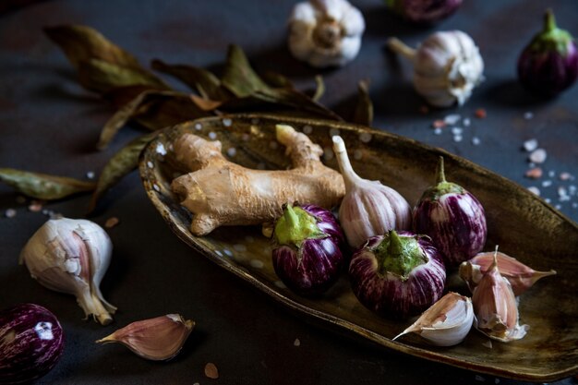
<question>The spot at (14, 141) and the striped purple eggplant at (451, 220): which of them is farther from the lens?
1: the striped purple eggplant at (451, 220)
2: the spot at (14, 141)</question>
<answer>2</answer>
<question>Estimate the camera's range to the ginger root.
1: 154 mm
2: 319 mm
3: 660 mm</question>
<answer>3</answer>
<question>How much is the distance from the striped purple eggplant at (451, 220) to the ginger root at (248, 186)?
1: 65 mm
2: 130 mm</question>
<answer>2</answer>
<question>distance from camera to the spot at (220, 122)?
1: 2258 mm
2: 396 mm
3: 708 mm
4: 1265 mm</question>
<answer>3</answer>
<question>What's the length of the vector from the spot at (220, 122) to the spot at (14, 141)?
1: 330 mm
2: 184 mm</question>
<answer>2</answer>
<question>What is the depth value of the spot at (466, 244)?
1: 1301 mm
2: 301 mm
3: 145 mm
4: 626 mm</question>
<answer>4</answer>
